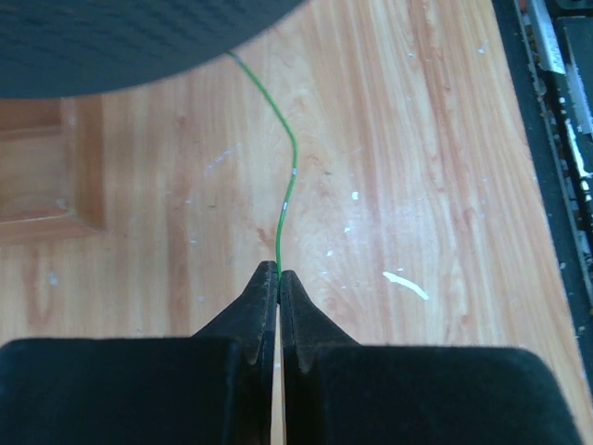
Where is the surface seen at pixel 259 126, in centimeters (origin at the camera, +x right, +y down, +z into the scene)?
(-2.8, -7.2, 30.2)

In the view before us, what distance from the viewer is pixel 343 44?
32.4 centimetres

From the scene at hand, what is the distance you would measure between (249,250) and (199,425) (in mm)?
249

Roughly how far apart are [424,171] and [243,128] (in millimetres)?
139

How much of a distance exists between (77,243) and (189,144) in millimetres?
106

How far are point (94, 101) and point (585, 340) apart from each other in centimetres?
39.2

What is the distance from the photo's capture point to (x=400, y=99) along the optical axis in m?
0.314

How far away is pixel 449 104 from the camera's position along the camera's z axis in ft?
1.036

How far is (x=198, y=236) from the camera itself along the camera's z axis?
278 millimetres

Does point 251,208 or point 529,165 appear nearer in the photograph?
point 251,208

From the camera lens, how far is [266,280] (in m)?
0.125

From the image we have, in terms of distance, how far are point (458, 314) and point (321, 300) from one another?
9.4 centimetres

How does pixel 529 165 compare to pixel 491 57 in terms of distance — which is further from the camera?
pixel 491 57

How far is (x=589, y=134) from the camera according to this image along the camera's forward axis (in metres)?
0.316

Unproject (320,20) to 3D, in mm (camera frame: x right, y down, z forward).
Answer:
(19, -165, 329)

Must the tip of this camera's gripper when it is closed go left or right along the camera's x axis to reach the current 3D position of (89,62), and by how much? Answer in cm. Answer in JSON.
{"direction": "left", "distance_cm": 4.2}

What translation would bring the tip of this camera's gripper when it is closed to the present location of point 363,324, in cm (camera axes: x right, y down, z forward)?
(5.1, 4.9, 12.1)

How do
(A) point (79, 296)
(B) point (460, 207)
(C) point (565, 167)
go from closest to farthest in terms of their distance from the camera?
(A) point (79, 296) → (B) point (460, 207) → (C) point (565, 167)

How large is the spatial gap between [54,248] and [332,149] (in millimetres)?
211

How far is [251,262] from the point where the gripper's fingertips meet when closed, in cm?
13.0

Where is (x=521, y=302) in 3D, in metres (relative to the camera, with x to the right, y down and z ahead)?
(0.155, 0.055, 0.280)

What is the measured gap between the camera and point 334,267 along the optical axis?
0.278 m

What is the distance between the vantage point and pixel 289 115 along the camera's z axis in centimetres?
30.6

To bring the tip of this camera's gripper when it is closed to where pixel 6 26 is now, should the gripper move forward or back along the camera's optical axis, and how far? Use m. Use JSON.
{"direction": "back", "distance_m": 0.076}

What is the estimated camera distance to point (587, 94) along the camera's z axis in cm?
32.5

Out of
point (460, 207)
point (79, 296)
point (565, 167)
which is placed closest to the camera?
point (79, 296)

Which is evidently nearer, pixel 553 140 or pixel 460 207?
pixel 460 207
